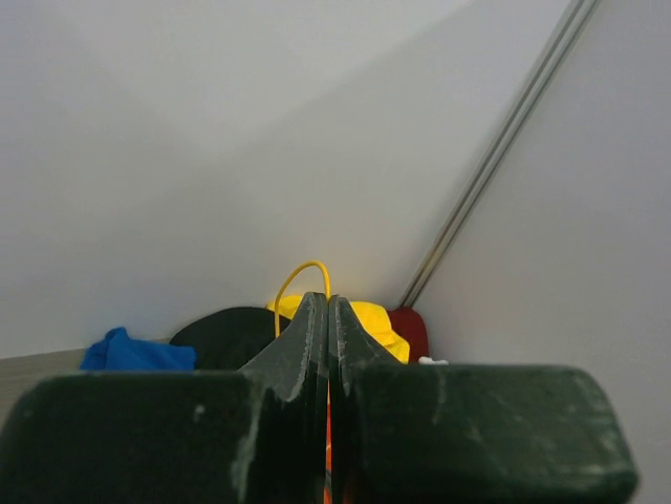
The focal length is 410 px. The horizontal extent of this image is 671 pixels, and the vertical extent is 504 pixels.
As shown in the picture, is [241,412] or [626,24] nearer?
[241,412]

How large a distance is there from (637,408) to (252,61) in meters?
0.774

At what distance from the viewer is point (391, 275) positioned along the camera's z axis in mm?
995

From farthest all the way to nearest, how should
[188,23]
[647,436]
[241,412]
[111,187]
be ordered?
[647,436] > [111,187] > [188,23] > [241,412]

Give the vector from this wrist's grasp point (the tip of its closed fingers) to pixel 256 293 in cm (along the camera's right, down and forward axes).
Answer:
(-15.8, 6.1, 68.1)

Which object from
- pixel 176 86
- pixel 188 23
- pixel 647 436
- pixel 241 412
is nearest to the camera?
pixel 241 412

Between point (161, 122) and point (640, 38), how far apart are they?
0.727m

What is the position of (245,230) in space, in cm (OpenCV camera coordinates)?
(-15.7, -4.1, 71.4)

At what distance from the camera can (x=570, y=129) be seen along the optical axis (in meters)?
0.727

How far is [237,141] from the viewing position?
600 millimetres

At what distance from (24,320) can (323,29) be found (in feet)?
2.063

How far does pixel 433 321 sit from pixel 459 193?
321mm

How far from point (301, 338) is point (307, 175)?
61.7 centimetres

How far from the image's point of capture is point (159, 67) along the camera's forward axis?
49.5cm

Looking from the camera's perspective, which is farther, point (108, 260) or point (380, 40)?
point (108, 260)

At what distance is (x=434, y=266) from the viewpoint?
3.270 ft

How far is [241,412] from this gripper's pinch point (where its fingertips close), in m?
0.117

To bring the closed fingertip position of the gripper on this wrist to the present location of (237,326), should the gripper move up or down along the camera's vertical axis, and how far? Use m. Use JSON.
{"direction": "down", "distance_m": 0.120}

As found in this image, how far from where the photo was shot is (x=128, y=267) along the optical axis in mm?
658

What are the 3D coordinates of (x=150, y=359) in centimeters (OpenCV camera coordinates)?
(-31.8, 18.0, 70.0)

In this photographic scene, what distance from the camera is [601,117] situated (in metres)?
0.683

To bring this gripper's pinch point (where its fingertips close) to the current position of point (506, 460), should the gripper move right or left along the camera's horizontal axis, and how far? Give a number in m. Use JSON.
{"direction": "right", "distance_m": 0.016}

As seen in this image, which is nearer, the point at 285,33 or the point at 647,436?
the point at 285,33

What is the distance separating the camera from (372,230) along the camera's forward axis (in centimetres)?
85.7

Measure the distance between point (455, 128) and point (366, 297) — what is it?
1.453 ft

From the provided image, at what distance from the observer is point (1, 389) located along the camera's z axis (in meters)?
0.630

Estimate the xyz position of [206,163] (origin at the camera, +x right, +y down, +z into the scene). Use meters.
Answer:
(-0.191, -0.133, 0.601)
